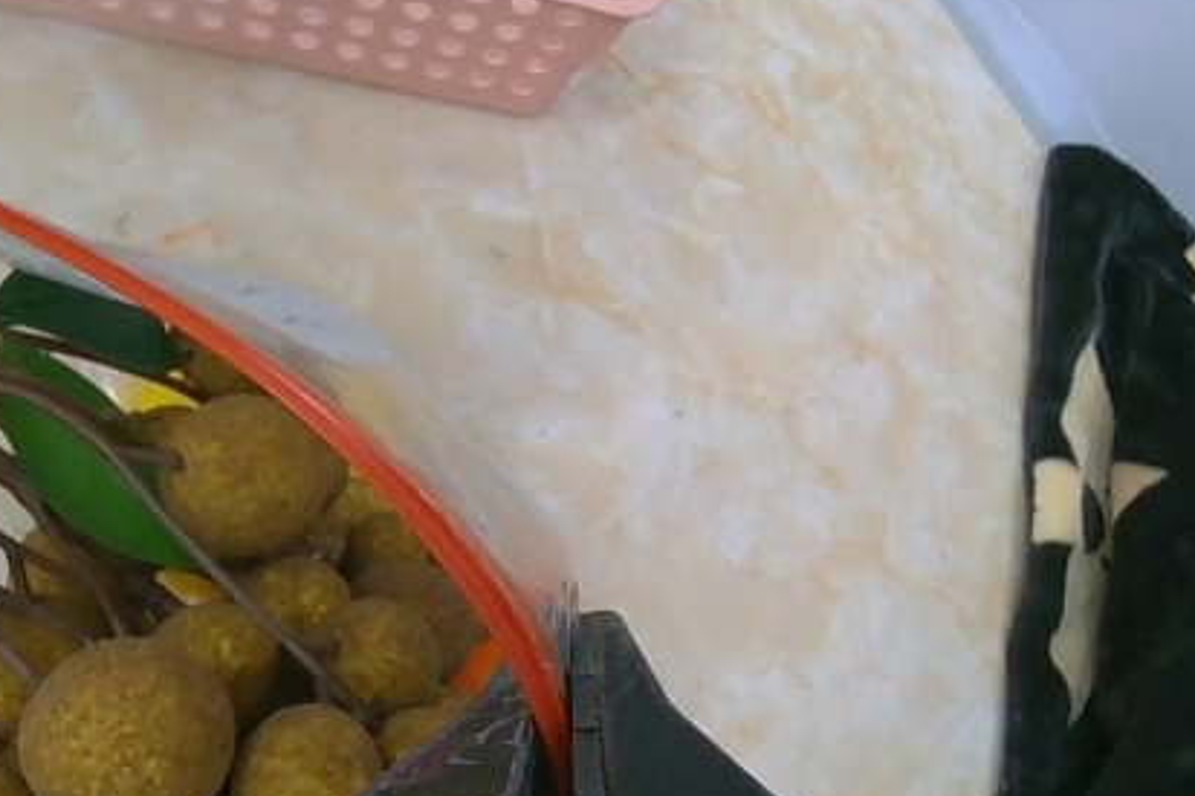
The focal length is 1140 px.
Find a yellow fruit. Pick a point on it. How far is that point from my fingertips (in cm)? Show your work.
Where the fingertips would meet: at (576, 629), depth: about 14.9 cm
Yellow fruit: at (131, 727), depth: about 14.2 cm
Ahead = object depth - fingertip depth = 14.2 - 14.9 = -0.7 cm
Right of the fingertips: about -5.6 cm
Down from the fingertips: about 1.2 cm
Straight-line distance = sqrt(ahead^2 + right^2 + down^2) = sqrt((-0.7)^2 + (-5.6)^2 + 1.2^2) = 5.8 cm
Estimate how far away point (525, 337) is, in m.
0.40
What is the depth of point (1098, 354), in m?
0.50
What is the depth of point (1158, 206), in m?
0.53
